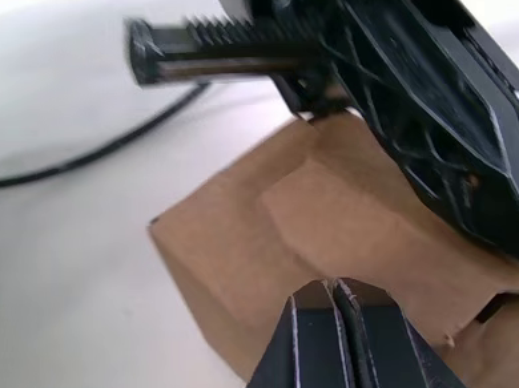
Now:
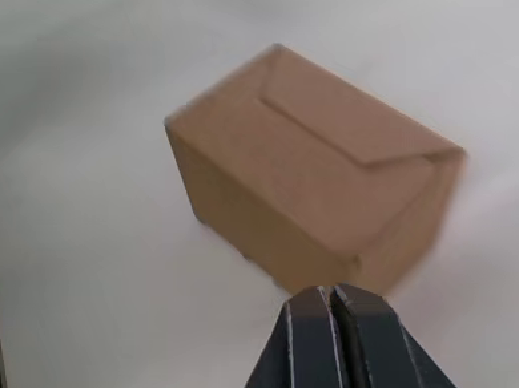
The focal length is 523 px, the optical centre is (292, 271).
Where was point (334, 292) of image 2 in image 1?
on the gripper
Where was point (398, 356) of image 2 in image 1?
on the gripper
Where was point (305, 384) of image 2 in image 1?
on the gripper
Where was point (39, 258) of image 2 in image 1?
out of view
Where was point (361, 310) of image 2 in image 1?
on the gripper
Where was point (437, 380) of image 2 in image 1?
on the gripper
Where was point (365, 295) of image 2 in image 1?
on the gripper
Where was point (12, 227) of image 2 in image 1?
out of view
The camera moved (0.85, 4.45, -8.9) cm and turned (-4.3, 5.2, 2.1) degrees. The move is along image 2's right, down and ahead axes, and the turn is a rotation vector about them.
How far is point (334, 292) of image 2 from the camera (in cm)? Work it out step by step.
Same point in image 1: it moves with the camera, so can't triangulate
Depth: about 8.5 cm
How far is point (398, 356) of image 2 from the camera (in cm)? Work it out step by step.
Same point in image 1: it moves with the camera, so can't triangulate
Depth: about 7.0 cm
